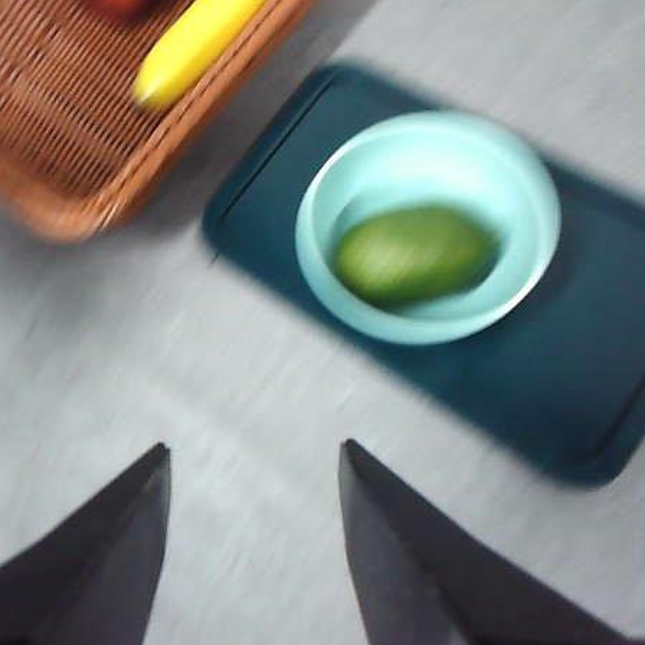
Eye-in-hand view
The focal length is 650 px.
Could you estimate how far the avocado is from the camera?
A) 22.7cm
B) 32.0cm
Answer: B) 32.0cm
What's the biggest dimension of the avocado?
A) 7.7cm
B) 16.3cm
C) 34.6cm
D) 73.2cm
Answer: A) 7.7cm
The avocado width?
A) 10.2cm
B) 21.9cm
C) 47.0cm
D) 4.8cm
Answer: D) 4.8cm
Tell me the width of the pale green bowl in the real world.
A) 12.7cm
B) 38.1cm
C) 22.0cm
Answer: A) 12.7cm
